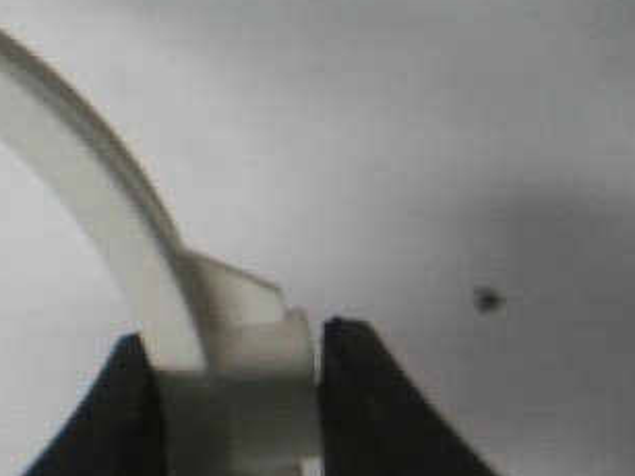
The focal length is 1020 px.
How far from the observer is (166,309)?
10.3 cm

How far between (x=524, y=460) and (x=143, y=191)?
14.9 centimetres

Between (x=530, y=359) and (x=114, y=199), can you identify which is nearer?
(x=114, y=199)

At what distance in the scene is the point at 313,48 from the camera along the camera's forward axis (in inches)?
8.52

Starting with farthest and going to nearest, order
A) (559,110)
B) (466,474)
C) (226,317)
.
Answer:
(559,110)
(226,317)
(466,474)

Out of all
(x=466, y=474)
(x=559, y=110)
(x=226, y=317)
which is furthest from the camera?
(x=559, y=110)

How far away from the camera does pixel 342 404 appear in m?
0.100

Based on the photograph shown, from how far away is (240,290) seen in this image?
10.9 cm

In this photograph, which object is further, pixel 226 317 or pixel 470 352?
pixel 470 352

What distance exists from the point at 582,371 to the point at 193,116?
0.100m

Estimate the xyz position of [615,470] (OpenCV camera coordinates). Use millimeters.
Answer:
(63, 49, 232)

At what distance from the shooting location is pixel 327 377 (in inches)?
4.16

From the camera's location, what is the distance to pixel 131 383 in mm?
100

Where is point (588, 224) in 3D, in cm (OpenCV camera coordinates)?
(5.7, -0.3, 22.3)

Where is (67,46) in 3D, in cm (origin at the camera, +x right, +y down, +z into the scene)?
(-5.4, -4.1, 21.5)

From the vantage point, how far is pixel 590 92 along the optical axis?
0.715 ft

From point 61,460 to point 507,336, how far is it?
152 mm

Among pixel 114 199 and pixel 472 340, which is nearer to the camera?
pixel 114 199

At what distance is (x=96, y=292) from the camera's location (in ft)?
0.736

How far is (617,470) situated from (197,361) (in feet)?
0.504

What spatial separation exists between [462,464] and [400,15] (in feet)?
0.470

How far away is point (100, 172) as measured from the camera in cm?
10.0

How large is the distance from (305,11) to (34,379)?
0.101 m
